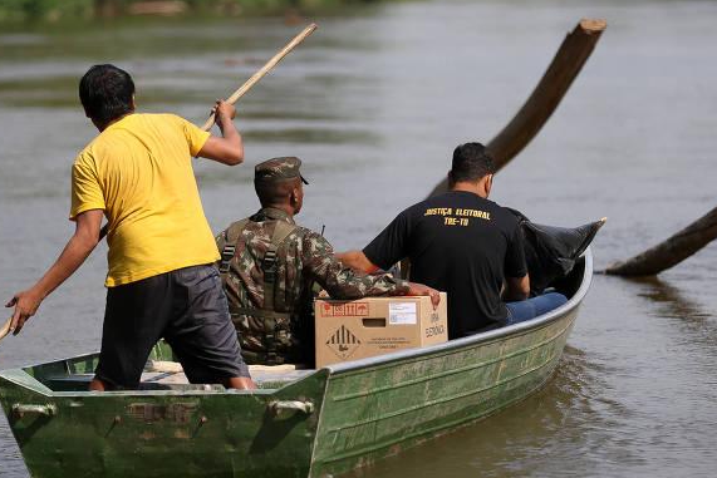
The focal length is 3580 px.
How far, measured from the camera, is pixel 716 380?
1915 cm

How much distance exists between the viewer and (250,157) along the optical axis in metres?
39.7

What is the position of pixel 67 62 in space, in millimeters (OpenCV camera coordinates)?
(-5737, -3487, 70572)

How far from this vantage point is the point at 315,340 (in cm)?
1570

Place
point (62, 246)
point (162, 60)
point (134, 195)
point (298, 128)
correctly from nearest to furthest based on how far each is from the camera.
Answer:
point (134, 195), point (62, 246), point (298, 128), point (162, 60)

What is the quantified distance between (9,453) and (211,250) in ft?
8.40

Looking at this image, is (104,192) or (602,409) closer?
(104,192)

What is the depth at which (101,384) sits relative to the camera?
14.7 meters

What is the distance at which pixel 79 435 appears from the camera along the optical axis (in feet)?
47.6

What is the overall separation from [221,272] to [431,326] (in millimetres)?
952

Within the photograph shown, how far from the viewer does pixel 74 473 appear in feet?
48.4

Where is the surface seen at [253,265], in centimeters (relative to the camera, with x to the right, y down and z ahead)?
(-46, 12, 1569)

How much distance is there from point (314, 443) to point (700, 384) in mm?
5066

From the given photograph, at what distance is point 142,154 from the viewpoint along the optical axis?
553 inches

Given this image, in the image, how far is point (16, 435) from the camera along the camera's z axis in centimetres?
1464

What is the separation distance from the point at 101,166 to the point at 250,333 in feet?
7.07

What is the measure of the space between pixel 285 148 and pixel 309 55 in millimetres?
33303

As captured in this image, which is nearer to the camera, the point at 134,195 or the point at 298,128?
the point at 134,195

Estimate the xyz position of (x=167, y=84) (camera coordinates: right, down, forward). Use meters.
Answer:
(-3.10, -2.51, 58.29)

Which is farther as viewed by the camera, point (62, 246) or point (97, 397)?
point (62, 246)

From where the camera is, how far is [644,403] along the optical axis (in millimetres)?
18123

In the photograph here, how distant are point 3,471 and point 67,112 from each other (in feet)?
116

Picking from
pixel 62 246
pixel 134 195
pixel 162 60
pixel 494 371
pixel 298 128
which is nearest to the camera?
pixel 134 195
